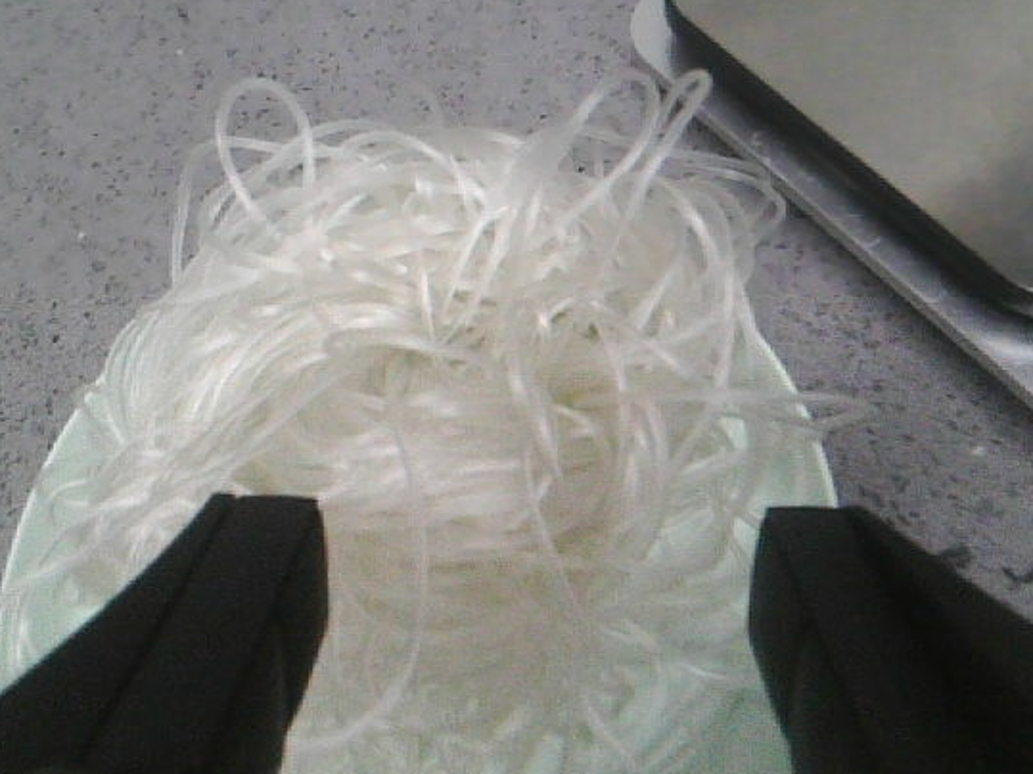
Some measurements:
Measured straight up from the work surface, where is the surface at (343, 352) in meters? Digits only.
0.069
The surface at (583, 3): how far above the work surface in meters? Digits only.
0.000
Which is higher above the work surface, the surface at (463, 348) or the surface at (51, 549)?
surface at (463, 348)
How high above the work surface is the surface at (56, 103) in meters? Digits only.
0.000
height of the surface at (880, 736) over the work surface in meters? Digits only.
0.127
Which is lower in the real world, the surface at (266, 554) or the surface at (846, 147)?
surface at (846, 147)
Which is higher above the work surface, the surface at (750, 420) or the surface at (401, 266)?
surface at (401, 266)
